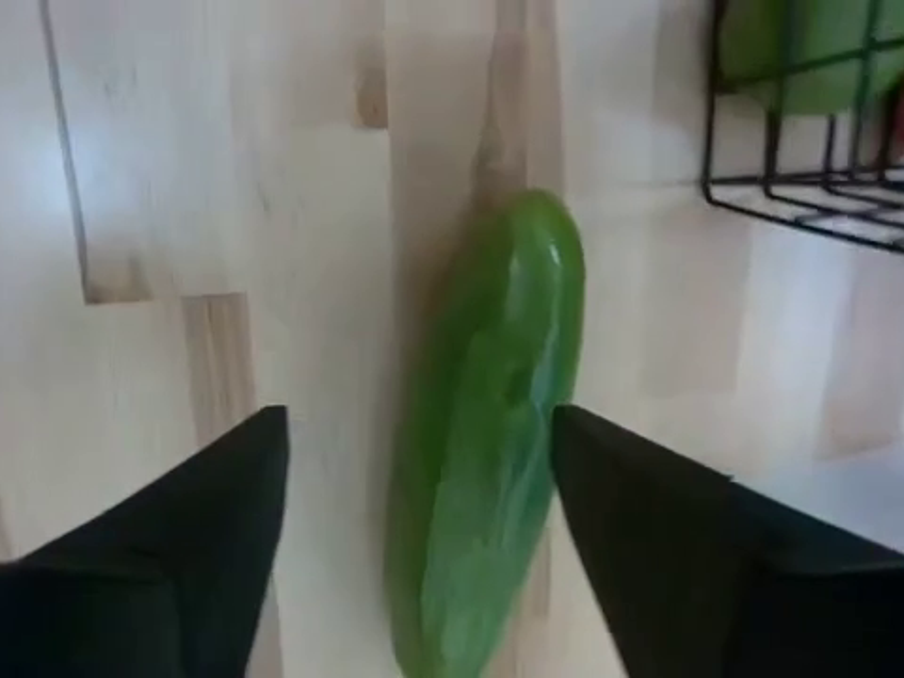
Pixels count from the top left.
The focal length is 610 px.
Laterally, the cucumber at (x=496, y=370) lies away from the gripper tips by two centimetres right.
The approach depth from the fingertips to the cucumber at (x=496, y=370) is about five centimetres.
